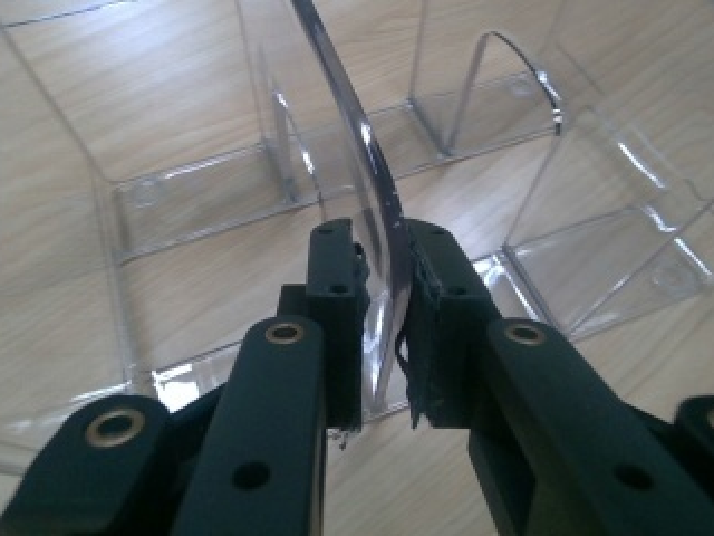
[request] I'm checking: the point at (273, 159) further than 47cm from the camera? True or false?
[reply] False
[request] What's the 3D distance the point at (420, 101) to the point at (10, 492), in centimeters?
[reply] 24.6cm
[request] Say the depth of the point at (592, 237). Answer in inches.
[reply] 8.7in
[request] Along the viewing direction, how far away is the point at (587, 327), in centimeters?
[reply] 20.0cm
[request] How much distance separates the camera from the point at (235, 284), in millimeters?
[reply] 205mm
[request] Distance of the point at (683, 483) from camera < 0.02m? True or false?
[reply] False
